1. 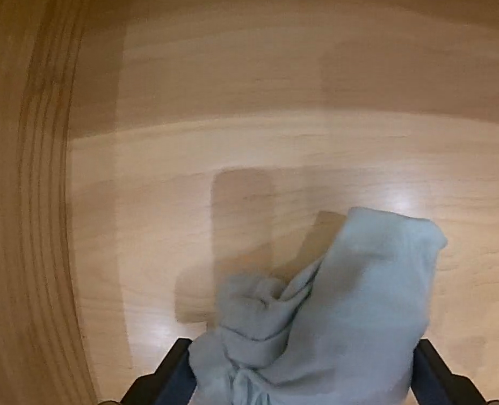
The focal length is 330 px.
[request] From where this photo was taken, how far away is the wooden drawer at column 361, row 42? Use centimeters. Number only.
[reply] 12.3
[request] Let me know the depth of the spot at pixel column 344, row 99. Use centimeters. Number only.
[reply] 12.3
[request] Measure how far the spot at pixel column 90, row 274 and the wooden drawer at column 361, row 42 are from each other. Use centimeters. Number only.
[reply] 15.2
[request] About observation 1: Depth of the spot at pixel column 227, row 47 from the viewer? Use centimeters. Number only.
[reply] 12.9
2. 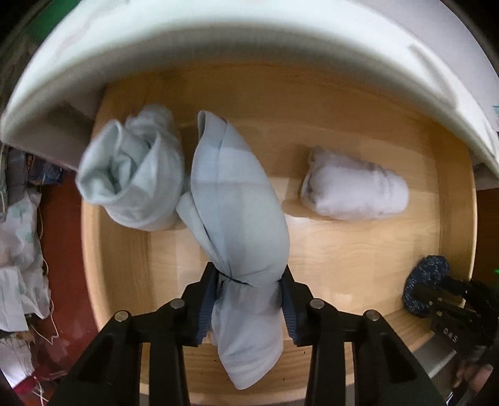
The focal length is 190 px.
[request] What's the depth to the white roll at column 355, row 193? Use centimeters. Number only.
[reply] 11.3
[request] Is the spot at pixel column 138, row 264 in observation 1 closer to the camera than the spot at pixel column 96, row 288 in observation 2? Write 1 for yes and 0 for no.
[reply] 0
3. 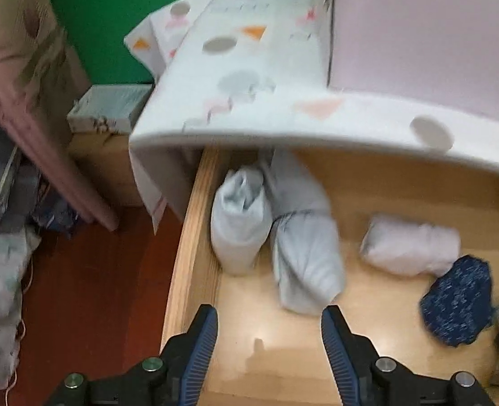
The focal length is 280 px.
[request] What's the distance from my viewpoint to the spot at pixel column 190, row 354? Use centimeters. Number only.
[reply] 8.0
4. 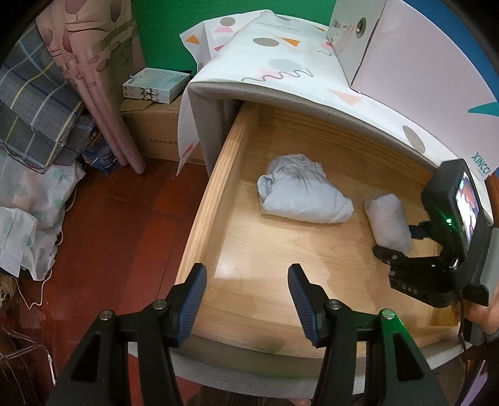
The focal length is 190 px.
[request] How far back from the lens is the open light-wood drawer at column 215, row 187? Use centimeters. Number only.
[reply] 15.8
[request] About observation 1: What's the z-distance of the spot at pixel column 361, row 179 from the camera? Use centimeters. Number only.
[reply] 12.2
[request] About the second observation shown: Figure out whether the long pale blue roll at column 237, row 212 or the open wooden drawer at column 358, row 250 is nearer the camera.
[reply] long pale blue roll
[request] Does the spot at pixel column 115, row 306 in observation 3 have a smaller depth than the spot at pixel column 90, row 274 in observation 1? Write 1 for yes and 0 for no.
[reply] 0
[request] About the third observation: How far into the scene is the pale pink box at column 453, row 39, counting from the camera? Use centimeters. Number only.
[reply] 11.4
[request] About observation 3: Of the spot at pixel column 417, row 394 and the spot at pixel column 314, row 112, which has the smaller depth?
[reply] spot at pixel column 417, row 394
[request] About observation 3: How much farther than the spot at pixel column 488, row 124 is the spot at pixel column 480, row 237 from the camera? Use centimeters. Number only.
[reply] 9.3
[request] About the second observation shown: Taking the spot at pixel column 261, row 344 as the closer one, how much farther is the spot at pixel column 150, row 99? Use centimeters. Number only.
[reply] 3.4
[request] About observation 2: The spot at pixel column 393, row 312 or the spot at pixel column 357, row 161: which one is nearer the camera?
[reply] spot at pixel column 357, row 161
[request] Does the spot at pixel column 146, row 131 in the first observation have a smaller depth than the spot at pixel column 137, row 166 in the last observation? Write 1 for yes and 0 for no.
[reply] 1
